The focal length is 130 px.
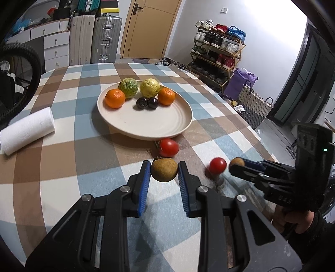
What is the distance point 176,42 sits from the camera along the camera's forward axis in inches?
80.10

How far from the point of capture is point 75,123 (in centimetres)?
19.3

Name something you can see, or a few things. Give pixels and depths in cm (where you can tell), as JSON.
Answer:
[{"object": "tomato", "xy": [168, 147], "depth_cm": 18.6}, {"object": "plate", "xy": [146, 125], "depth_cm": 23.6}, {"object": "paper roll", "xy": [27, 130]}, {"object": "checked table", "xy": [63, 146], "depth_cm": 15.5}, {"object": "brown fruit", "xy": [164, 172], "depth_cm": 10.9}]

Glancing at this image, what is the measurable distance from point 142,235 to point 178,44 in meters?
2.594

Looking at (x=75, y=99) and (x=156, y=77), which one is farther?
(x=156, y=77)

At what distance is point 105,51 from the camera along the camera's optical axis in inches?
49.49

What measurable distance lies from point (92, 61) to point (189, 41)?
1596mm

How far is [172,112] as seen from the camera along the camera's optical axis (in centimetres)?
28.7

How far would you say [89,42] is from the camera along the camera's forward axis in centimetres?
105.9

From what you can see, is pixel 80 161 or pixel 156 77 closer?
pixel 80 161

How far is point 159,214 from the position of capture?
13.4cm

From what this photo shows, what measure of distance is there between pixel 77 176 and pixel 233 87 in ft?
5.015

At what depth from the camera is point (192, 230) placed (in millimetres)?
125

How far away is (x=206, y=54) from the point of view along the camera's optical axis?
1.418m

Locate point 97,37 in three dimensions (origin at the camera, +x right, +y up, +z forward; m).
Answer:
(-0.788, 1.109, 1.063)

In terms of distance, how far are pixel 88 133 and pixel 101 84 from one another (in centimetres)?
18.4

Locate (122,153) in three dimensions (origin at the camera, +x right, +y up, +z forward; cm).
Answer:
(-6.2, -3.4, 18.3)

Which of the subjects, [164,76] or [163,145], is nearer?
[163,145]
